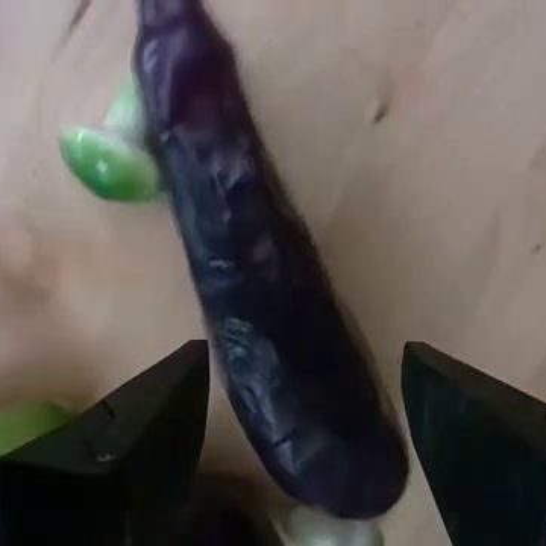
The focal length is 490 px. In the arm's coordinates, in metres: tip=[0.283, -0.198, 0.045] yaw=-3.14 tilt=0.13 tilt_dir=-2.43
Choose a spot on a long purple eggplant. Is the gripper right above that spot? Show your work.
Long purple eggplant: at (257, 304)
Spot straight below the gripper: (280, 337)
Offset right in the picture: about -0.006 m
Offset up in the picture: about 0.008 m
Picture right, in the arm's axes = (cos(yaw), sin(yaw)) = (cos(-3.14), sin(-3.14)) = (-1.000, -0.002)
Picture up, in the arm's axes = (-sin(yaw), cos(yaw)) = (0.002, -1.000)
Move = offset right * picture right + offset up * picture up = -0.006 * (-1.000, -0.002) + 0.008 * (0.002, -1.000) = (0.006, -0.008) m
New position = tip + move = (0.283, -0.198) + (0.006, -0.008) = (0.289, -0.206) m
Length of the move = sqrt(0.006^2 + (-0.008)^2) = 0.010 m
Lined up (within 0.02 m)? 0.010 < 0.02, so yes
